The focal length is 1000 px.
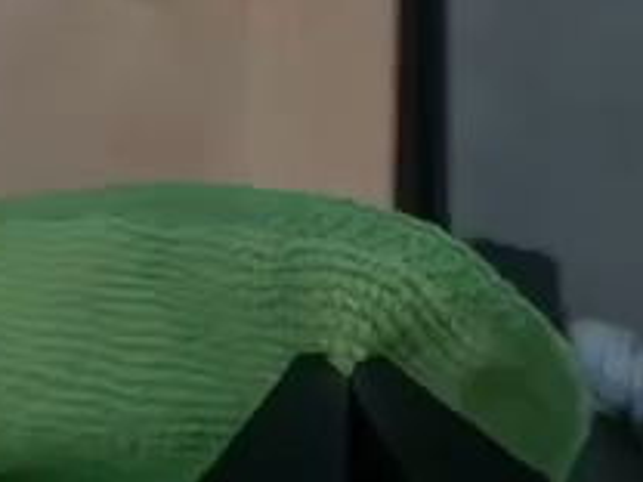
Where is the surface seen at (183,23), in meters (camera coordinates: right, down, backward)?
(-0.045, -0.071, -0.323)

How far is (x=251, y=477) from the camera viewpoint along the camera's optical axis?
74 millimetres

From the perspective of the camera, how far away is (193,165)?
12.09 inches

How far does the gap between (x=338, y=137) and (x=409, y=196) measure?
1.20 inches

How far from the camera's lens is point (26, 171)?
0.285 meters

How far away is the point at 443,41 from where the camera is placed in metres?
0.362

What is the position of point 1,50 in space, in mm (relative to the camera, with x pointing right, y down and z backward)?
(-97, -57, -295)

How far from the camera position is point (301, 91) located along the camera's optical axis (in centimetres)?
33.1

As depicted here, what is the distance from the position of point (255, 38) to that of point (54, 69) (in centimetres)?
6.9

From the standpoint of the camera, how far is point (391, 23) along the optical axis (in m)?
0.355

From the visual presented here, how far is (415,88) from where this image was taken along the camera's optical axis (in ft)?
1.145

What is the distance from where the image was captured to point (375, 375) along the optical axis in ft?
0.323

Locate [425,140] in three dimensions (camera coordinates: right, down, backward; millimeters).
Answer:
(34, -34, -343)

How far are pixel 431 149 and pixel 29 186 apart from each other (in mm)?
135

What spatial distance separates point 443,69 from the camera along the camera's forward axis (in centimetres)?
35.8
